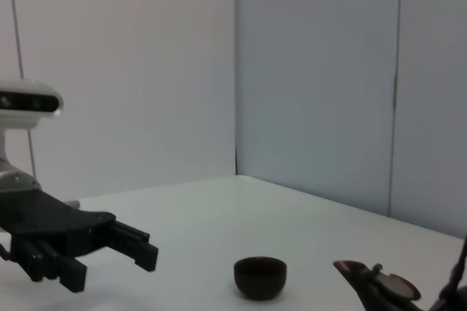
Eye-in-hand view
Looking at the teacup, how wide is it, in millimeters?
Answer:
48mm
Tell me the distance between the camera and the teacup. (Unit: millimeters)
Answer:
445mm
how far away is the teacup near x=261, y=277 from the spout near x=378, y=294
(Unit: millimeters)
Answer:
159mm
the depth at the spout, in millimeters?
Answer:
296mm
